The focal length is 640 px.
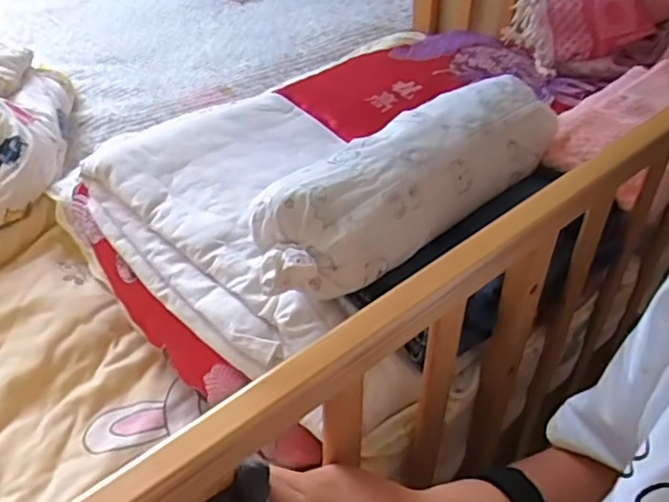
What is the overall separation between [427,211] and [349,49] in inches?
33.42

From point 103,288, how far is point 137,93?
476 millimetres

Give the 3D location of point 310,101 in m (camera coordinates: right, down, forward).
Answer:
(-0.030, -0.193, 0.823)

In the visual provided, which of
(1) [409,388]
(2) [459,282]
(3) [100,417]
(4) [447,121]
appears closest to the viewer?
(2) [459,282]

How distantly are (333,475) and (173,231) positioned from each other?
1.112ft

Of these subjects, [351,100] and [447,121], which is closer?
[447,121]

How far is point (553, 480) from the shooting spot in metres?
0.433

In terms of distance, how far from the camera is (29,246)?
83.6cm

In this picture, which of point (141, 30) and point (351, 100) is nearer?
point (351, 100)

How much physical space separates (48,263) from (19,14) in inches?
32.55

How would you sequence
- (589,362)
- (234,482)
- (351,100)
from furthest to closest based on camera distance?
(351,100), (589,362), (234,482)

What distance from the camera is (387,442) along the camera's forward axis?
514 mm

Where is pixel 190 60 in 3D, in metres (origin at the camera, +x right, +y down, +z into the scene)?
(-0.275, -0.364, 1.216)

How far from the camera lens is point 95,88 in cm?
113.3

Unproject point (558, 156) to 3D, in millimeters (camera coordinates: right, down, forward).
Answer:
(231, -97, 660)

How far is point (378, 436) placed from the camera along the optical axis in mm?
512

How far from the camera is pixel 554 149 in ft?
2.161

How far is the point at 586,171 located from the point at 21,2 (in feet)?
4.330

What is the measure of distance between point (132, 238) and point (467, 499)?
0.437m

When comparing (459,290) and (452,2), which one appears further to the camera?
(452,2)

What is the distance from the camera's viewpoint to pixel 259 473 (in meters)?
0.337

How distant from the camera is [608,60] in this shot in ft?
2.815

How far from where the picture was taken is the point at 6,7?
4.408 ft
